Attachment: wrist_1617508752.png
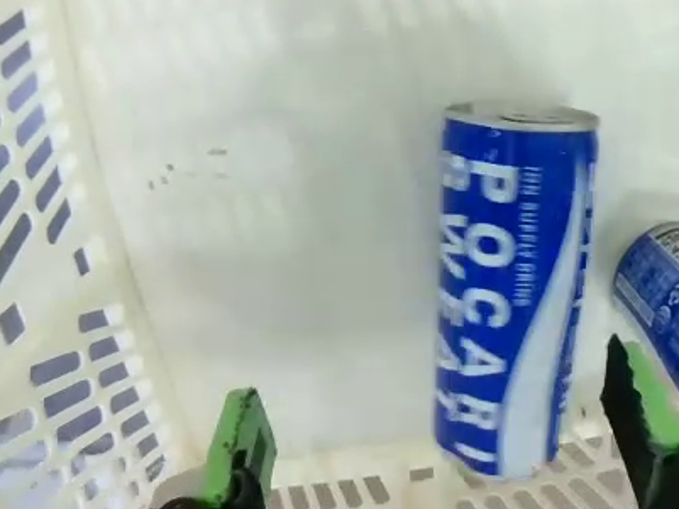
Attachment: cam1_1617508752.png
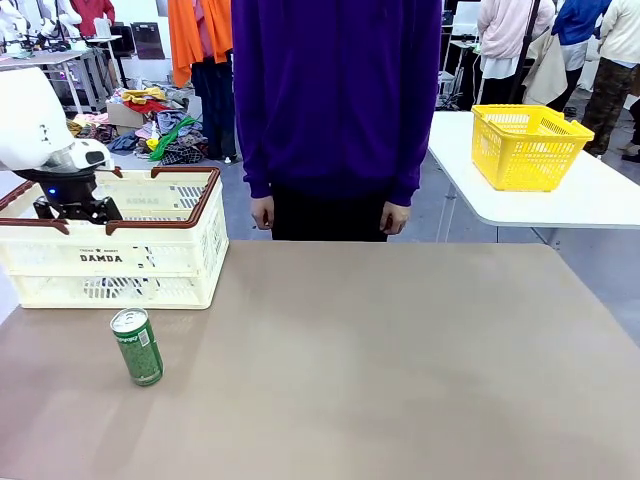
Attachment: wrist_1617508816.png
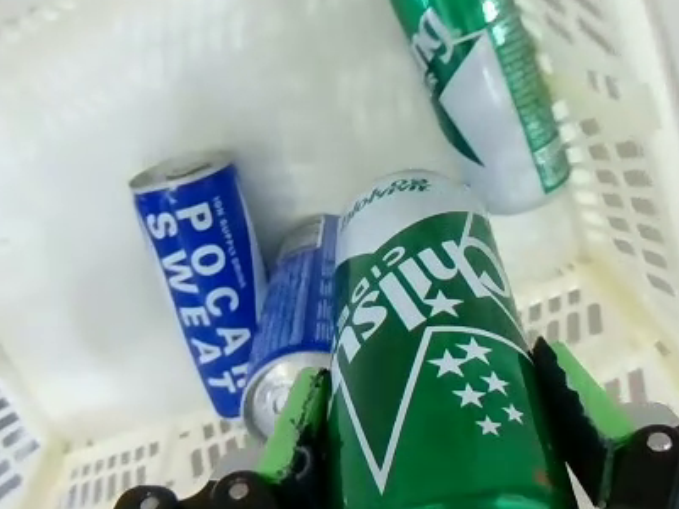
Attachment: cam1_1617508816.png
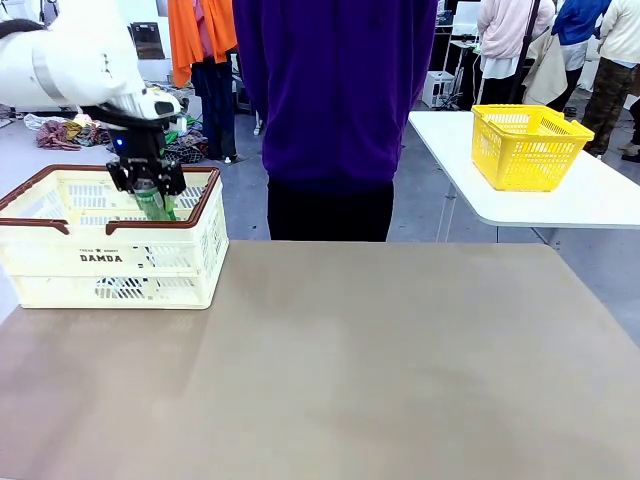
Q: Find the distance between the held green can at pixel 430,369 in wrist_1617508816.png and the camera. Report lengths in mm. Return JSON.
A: {"value_mm": 117}
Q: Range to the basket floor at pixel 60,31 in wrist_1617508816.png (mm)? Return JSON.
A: {"value_mm": 281}
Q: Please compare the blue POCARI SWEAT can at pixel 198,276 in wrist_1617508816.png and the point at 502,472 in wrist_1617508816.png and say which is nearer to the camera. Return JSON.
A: {"value": "point at 502,472 in wrist_1617508816.png"}
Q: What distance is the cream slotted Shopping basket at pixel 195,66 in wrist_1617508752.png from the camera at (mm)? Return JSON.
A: {"value_mm": 219}
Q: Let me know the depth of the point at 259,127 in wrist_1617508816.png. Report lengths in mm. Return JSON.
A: {"value_mm": 301}
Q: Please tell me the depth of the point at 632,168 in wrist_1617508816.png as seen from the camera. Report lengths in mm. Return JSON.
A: {"value_mm": 201}
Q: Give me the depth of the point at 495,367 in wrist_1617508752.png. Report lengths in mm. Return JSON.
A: {"value_mm": 195}
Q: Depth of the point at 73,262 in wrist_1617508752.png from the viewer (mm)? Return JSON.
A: {"value_mm": 215}
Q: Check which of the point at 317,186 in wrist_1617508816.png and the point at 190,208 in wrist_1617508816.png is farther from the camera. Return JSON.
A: {"value": "point at 317,186 in wrist_1617508816.png"}
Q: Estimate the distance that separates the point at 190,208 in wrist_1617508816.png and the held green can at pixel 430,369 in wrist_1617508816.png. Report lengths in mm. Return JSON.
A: {"value_mm": 177}
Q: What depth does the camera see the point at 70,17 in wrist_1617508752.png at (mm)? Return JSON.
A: {"value_mm": 214}
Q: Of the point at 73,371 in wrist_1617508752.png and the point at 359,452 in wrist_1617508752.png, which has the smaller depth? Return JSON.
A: {"value": "point at 73,371 in wrist_1617508752.png"}
